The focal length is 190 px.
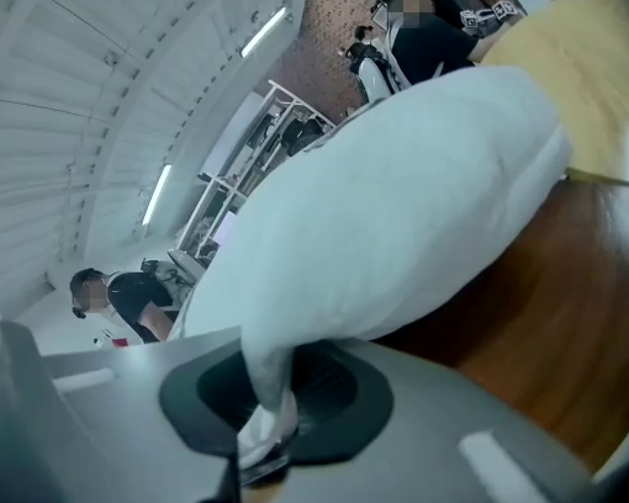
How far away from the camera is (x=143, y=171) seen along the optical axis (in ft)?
6.869

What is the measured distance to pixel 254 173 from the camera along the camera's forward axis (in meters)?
2.800

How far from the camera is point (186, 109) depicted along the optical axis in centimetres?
207.9

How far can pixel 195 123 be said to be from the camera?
2400 mm

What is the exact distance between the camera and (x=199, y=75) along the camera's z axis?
1.750 metres

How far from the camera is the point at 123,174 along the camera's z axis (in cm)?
169.6

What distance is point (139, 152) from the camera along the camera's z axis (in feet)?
5.763

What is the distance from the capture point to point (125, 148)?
1446mm

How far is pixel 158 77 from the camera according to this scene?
3.805 ft
